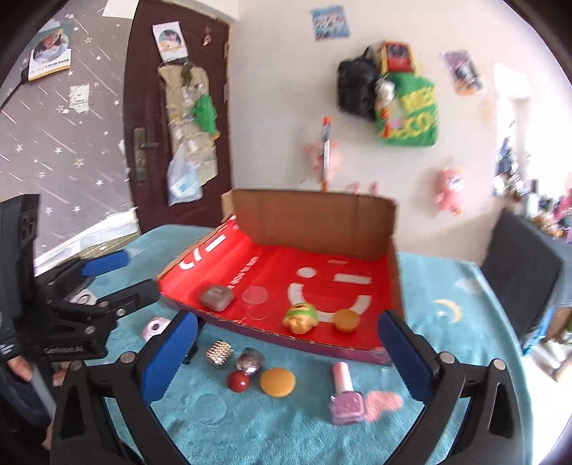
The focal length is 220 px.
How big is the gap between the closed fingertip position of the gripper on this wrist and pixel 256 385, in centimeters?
15.3

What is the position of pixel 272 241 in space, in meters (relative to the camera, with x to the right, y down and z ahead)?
(-0.033, -0.016, 0.505)

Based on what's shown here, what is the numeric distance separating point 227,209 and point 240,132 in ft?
3.668

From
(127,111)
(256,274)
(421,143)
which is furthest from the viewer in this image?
(421,143)

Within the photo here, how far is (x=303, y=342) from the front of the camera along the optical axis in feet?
0.752

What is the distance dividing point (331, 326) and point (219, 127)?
1406mm

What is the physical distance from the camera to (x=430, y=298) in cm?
32.6

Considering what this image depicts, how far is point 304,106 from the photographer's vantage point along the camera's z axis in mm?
1094

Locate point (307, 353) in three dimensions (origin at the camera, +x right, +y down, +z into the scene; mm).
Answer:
(27, 134, 257)

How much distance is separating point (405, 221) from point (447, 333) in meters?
1.062

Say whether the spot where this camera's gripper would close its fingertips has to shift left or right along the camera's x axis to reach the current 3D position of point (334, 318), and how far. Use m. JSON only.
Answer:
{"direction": "right", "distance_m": 0.065}

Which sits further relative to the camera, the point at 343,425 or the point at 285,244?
the point at 285,244

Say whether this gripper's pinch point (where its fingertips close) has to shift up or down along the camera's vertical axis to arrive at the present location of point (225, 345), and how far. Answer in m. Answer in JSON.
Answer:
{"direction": "down", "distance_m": 0.083}

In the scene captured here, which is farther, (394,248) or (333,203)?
(333,203)

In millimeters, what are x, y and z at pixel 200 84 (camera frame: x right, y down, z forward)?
(-502, -951, 941)

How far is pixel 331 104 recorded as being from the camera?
103.3 cm

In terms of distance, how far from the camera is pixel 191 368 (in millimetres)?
229

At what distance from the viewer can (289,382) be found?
0.671 feet

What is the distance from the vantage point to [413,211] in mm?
1115

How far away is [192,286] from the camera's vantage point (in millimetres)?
357

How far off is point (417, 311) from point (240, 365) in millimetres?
280

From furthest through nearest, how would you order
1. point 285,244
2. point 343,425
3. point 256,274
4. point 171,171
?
1. point 171,171
2. point 285,244
3. point 256,274
4. point 343,425

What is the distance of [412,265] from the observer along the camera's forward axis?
1.401 ft

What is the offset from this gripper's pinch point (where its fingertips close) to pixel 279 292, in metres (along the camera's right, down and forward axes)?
(-0.014, 0.038, 0.232)

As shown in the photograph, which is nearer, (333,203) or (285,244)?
(333,203)

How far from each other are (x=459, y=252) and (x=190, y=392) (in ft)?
4.909

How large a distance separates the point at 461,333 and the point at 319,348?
0.769 ft
